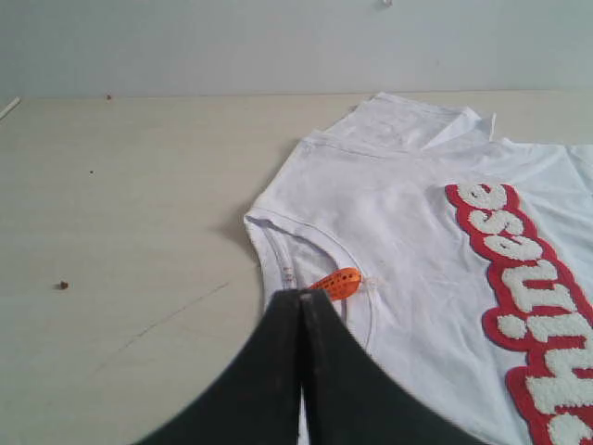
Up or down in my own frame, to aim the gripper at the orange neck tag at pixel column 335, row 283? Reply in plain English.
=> For pointing at the orange neck tag at pixel column 335, row 283, the required vertical shift in the gripper frame is down.
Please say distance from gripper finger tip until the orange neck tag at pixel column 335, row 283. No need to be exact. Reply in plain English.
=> The orange neck tag at pixel column 335, row 283 lies roughly 0.22 metres from the fingertips.
